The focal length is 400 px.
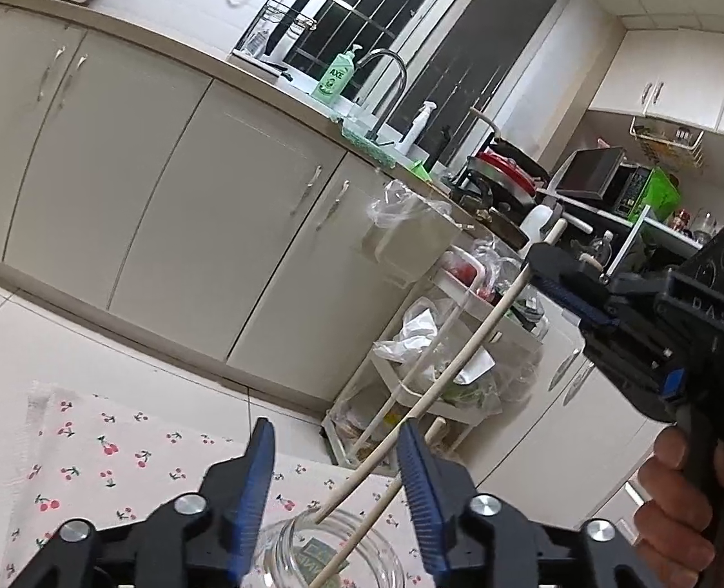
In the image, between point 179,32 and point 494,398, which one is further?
point 179,32

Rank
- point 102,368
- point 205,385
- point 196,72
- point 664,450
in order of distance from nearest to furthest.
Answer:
point 664,450, point 196,72, point 102,368, point 205,385

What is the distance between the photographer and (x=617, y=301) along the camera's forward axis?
162mm

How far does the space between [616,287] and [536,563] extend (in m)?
0.147

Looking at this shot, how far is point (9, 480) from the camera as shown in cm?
39.6

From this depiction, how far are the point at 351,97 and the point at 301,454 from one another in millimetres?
1346

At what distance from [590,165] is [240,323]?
4.843 ft

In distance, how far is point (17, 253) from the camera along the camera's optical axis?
0.775m

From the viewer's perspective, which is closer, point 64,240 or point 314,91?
point 64,240

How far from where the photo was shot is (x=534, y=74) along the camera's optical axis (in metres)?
1.560

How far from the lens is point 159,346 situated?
1.015 meters

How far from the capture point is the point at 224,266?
0.968 m

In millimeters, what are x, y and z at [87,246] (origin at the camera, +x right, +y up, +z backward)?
(-698, 138, -841)

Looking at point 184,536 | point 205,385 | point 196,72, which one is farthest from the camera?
point 205,385

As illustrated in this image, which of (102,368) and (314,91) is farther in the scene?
(314,91)

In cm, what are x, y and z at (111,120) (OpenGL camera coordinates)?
(-57.4, 42.7, -73.7)

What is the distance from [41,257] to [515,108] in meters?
1.891

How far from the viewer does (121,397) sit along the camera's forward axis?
0.799 m

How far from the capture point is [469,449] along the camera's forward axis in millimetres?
1162

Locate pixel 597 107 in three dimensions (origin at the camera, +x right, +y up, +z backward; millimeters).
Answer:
(1119, 902, -1491)

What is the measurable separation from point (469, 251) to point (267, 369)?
2.166 feet

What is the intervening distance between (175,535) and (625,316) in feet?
0.660

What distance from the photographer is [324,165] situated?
0.929 m
